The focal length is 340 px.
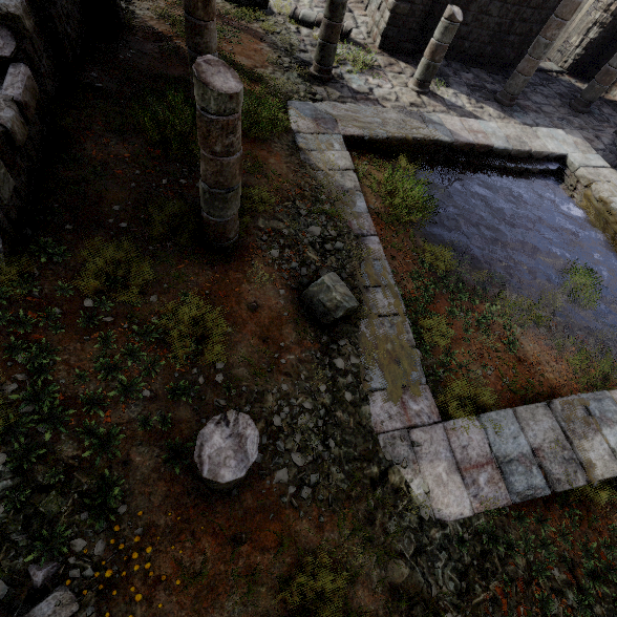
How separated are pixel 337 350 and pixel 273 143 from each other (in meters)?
5.26

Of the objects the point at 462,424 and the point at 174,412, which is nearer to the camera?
the point at 174,412

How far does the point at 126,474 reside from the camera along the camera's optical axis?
3.53m

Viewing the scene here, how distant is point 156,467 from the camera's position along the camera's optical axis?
3675 mm

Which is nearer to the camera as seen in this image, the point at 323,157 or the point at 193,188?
the point at 193,188

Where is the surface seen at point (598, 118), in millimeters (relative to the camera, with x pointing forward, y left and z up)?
(13032, -11124, 7320)

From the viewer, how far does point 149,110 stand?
5.89 m

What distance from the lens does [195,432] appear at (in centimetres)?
401

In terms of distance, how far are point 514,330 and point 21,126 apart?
8732mm

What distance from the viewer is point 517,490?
16.4ft

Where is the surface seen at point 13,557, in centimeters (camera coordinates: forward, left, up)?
(294, 261, -220)

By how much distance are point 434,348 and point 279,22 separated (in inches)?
497

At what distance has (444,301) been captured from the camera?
6978 millimetres

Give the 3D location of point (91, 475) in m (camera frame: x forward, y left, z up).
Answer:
(3.38, 2.20, -1.69)

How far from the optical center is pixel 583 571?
4.67 metres

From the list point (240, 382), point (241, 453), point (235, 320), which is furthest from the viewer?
point (235, 320)

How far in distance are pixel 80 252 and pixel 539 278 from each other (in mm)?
9368

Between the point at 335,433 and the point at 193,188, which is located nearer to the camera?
the point at 335,433

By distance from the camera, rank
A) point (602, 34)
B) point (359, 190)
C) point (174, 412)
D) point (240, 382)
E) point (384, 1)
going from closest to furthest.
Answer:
point (174, 412) → point (240, 382) → point (359, 190) → point (384, 1) → point (602, 34)

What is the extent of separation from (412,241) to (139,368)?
6.17 m

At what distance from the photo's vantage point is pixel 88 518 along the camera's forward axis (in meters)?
3.17

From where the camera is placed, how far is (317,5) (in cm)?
1305

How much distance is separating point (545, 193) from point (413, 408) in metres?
8.82
